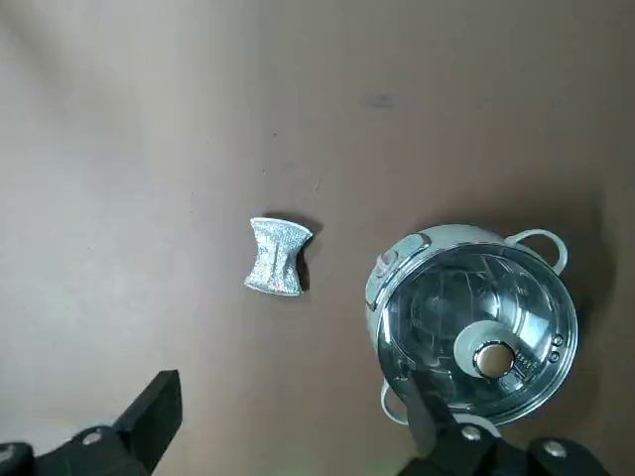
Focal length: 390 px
Give me the depth of the point at (x=336, y=121). (in centimetres) 56.0
What's the distance between the point at (x=353, y=458) and the point at (x=326, y=178) in centimetres? 47.6
What's the depth of the point at (x=353, y=458) in this frame in centimetres? 65.4
Is the point at (x=326, y=178) in excess of 130 cm from the lens? Answer yes or no. No.
Which is further off, the point at (x=120, y=352) or the point at (x=416, y=124)? point at (x=120, y=352)
Tell me the distance from the viewpoint to the point at (x=589, y=351). (in centimetres) 59.9
From this vantage point, how far off is the point at (x=215, y=250) in centimetres? 60.4
The point at (x=589, y=351) is how far from the point at (x=336, y=121) in centimetres? 53.2
